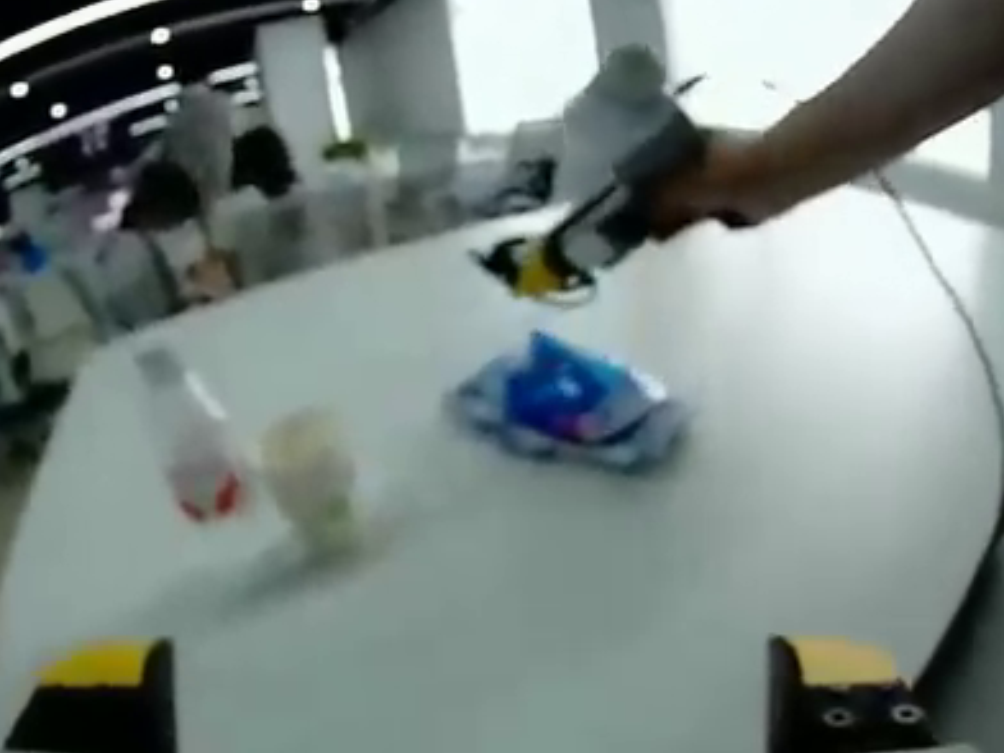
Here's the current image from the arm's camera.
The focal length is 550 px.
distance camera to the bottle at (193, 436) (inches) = 11
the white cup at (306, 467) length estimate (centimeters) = 10
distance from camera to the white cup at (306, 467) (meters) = 0.32
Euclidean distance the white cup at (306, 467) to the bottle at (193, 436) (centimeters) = 7
